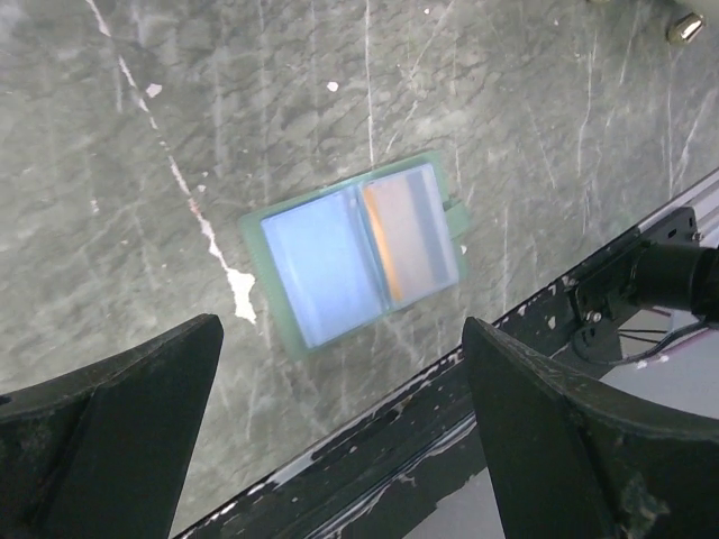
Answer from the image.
### What's the front-to-back distance from the surface at 200,107 to the surface at 531,182, relative to the camera in cm?
12.0 cm

### What's the front-to-back distance from the surface at 110,21 to the surface at 282,408, relative to the camera in cm?
6.7 cm

### How far away does the surface at 384,508 sit from the point where this was shot in cm?
34.5 cm

### If I'm looking through this camera, how far away is the surface at 540,320 in cm?
40.4 cm

### How far is the surface at 509,217 from me, looking through this camera in cm?
37.6 cm

